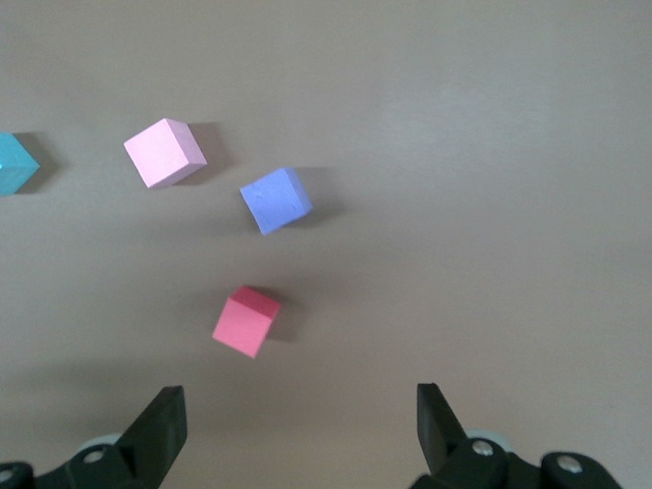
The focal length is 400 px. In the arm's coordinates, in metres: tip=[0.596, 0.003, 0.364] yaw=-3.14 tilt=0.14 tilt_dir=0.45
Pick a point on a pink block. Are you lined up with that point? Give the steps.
Pink block: at (166, 153)
Where the gripper would land: (351, 243)
Offset right in the image ≈ -0.217 m
Offset up in the image ≈ 0.117 m
Image right, in the arm's axes = (cos(yaw), sin(yaw)) = (cos(-3.14), sin(-3.14)) = (-1.000, -0.002)
Image up, in the arm's axes = (-sin(yaw), cos(yaw)) = (0.002, -1.000)
Move = offset right × image right + offset up × image up = -0.217 × (-1.000, -0.002) + 0.117 × (0.002, -1.000) = (0.217, -0.117) m
Target = tip + move = (0.596, 0.003) + (0.217, -0.117) = (0.813, -0.114) m
Distance to move = √(0.217² + (-0.117)²) = 0.247 m
Lined up (within 0.02 m)? 0.247 ≥ 0.02, so no
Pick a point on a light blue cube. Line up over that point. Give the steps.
Light blue cube: at (277, 199)
Where the gripper would land: (351, 243)
Offset right in the image ≈ -0.082 m
Offset up in the image ≈ 0.062 m
Image right, in the arm's axes = (cos(yaw), sin(yaw)) = (cos(-3.14), sin(-3.14)) = (-1.000, -0.002)
Image up, in the arm's axes = (-sin(yaw), cos(yaw)) = (0.002, -1.000)
Move = offset right × image right + offset up × image up = -0.082 × (-1.000, -0.002) + 0.062 × (0.002, -1.000) = (0.082, -0.062) m
Target = tip + move = (0.596, 0.003) + (0.082, -0.062) = (0.678, -0.059) m
Distance to move = √(0.082² + (-0.062)²) = 0.103 m
Already lined up (within 0.02 m)? 0.103 ≥ 0.02, so no
